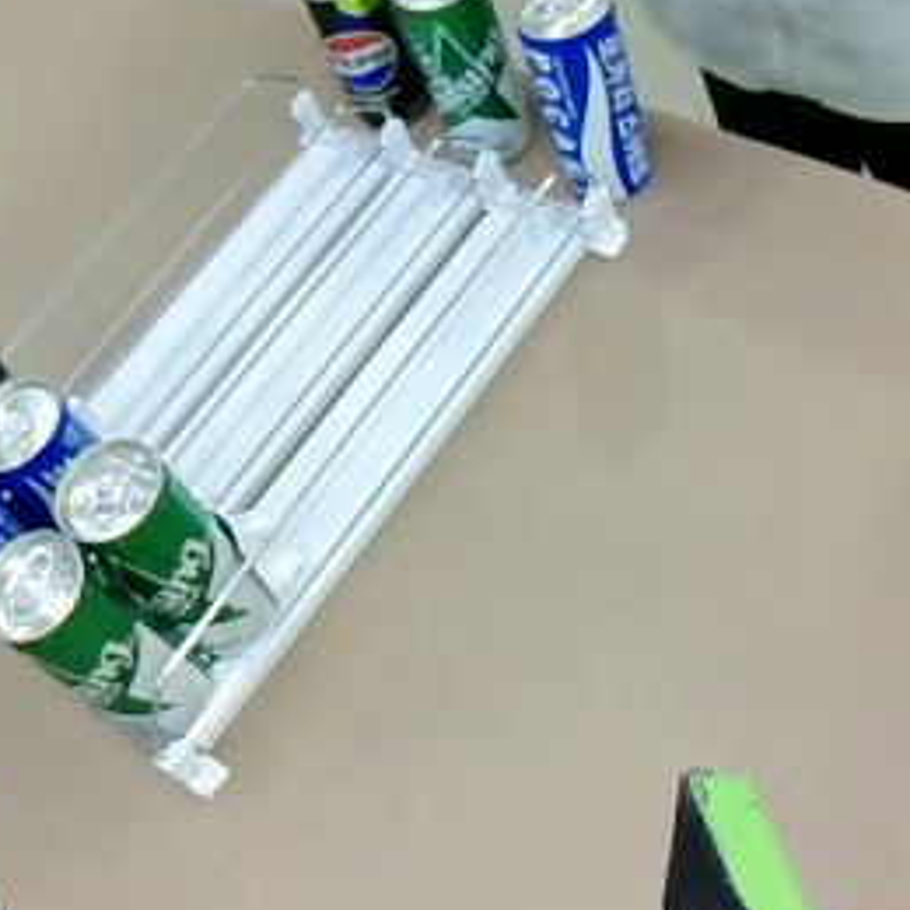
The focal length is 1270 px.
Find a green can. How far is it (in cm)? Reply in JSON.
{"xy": [169, 551], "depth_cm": 54.7}
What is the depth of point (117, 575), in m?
0.548
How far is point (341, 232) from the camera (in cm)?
76.7
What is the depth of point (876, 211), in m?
0.652
